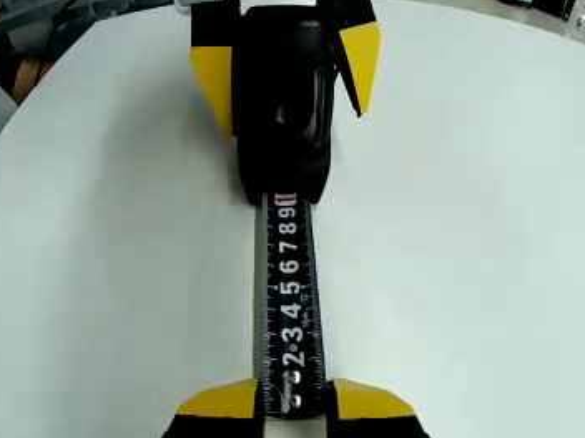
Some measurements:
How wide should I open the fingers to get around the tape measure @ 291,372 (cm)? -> About 2.2 cm, judging by the image.
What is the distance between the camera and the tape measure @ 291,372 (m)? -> The depth is 0.117 m.
